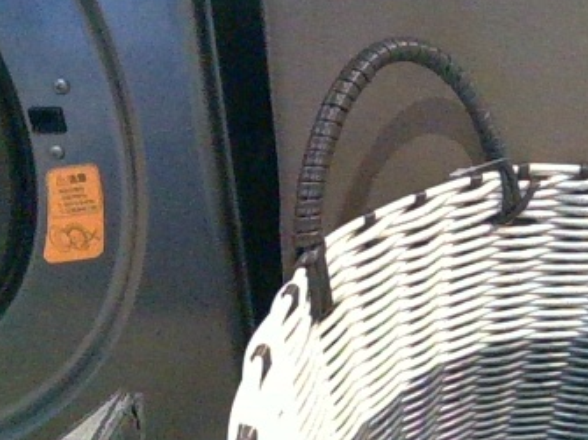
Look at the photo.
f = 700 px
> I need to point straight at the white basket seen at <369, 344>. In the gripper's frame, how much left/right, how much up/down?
right 0.1 cm and down 16.5 cm
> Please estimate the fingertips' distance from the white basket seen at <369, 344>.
27.7 cm
